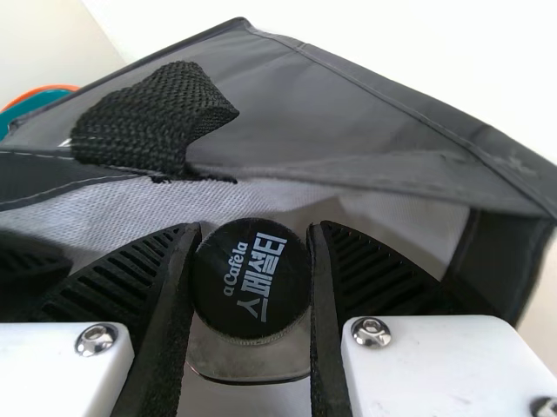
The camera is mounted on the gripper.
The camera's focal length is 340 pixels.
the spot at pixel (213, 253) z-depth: 10 cm
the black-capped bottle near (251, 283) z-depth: 10 cm
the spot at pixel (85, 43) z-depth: 67 cm
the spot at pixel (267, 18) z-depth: 36 cm
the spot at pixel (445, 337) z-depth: 6 cm
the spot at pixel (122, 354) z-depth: 6 cm
